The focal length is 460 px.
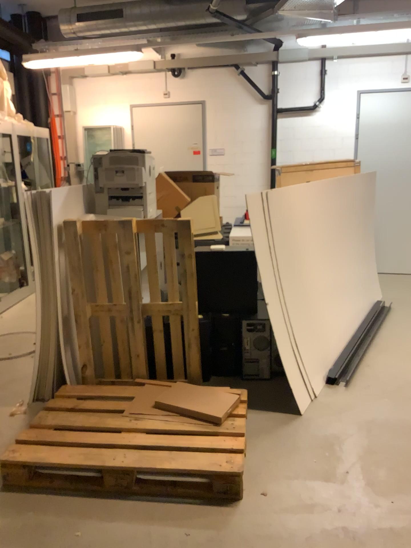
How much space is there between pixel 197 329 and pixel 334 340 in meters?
1.18

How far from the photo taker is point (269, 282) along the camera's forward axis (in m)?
2.92

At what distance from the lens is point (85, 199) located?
342 centimetres

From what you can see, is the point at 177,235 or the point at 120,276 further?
the point at 120,276

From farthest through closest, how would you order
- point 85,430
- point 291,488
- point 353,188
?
point 353,188 → point 85,430 → point 291,488

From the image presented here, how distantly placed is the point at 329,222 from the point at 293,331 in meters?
1.27

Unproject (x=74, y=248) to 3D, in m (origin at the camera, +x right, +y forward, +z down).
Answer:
(-0.85, 2.99, -0.13)

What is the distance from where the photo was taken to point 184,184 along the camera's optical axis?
4.77 meters

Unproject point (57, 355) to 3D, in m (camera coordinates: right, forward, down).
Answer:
(-0.98, 3.06, 0.58)

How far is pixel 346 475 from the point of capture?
2.28 m

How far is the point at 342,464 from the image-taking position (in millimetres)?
2354

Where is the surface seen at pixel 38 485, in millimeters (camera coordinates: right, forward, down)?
(-819, 2260, 1074)

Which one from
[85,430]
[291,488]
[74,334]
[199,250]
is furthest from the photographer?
[199,250]

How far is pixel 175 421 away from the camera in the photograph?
8.18 feet

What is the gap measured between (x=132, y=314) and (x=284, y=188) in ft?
4.51

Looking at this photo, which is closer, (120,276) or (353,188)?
(120,276)

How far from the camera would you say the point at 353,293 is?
14.3 feet

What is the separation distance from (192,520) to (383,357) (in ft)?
7.22

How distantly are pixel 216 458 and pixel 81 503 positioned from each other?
66 centimetres

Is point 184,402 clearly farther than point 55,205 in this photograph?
No

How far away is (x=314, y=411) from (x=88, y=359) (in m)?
1.54

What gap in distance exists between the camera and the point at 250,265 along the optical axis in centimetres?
327

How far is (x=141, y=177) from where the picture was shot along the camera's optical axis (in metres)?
3.45
